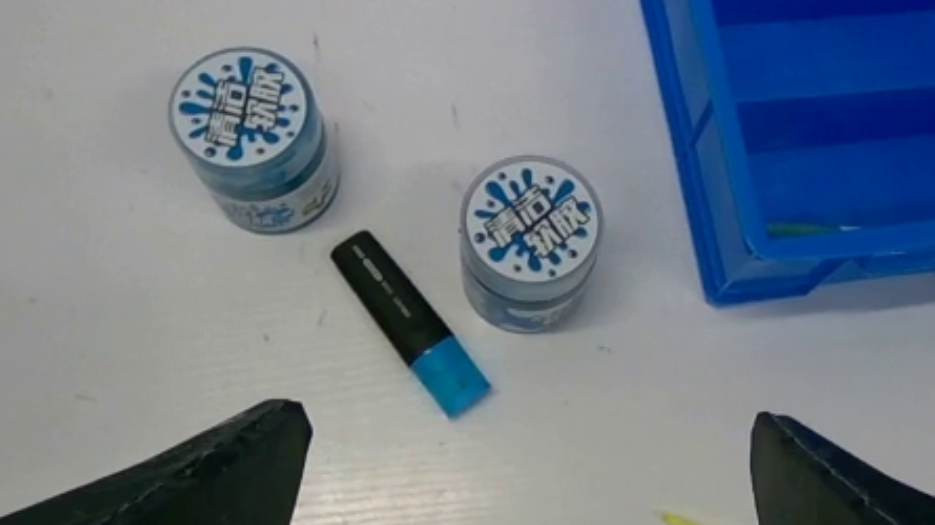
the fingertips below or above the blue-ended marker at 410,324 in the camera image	below
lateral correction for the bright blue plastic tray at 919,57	right: 0.218 meters
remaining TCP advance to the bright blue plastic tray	0.354 meters
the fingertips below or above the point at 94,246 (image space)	below
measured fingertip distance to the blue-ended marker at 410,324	0.261 meters
